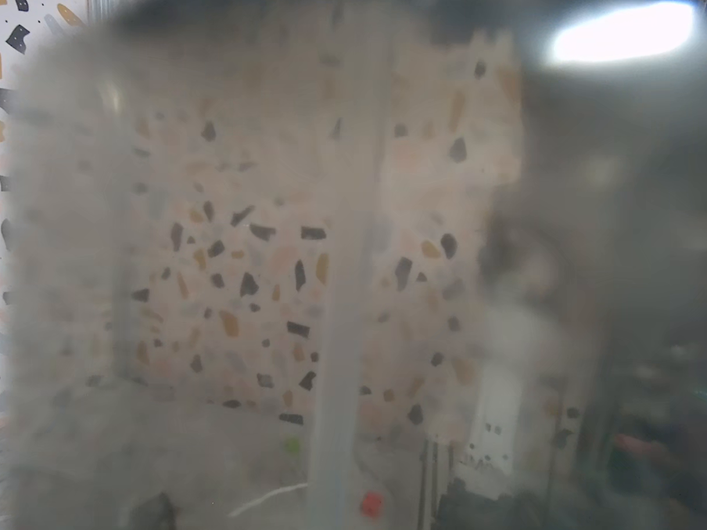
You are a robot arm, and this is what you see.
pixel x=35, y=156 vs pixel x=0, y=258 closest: Pixel x=35, y=156.
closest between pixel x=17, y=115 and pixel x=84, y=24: Pixel x=17, y=115.
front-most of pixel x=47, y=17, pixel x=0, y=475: Pixel x=0, y=475.
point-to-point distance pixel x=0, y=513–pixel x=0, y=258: 37.5 centimetres.
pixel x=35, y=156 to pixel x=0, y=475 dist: 42.8 centimetres.
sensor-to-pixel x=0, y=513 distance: 47.5 centimetres.
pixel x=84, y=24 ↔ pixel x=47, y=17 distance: 7.5 centimetres.
